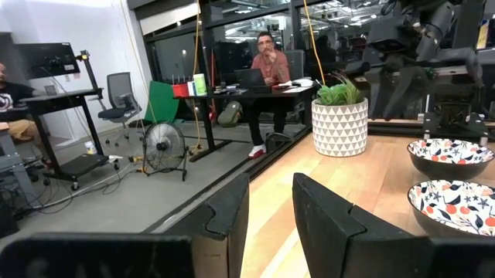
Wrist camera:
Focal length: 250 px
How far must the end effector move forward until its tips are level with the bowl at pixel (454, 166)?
260 millimetres.
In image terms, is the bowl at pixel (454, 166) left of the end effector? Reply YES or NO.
NO.
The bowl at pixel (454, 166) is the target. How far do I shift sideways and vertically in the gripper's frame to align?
Right 313 millimetres and down 115 millimetres.
